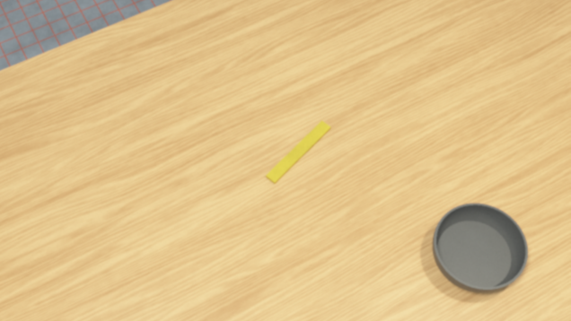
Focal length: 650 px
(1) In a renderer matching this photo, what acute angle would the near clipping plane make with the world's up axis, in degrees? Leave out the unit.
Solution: 60
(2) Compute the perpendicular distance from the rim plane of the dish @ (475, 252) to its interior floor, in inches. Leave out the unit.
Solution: 1
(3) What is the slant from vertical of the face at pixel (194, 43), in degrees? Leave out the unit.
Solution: 90
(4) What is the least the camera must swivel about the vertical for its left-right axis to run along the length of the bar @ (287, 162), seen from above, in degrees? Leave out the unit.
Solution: 49
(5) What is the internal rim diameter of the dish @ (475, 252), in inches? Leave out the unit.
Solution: 4
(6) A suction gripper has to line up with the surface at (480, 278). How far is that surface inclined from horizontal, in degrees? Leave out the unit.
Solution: 0
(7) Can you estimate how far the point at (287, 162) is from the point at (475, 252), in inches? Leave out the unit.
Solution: 9
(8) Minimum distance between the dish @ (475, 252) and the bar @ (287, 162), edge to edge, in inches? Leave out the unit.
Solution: 7
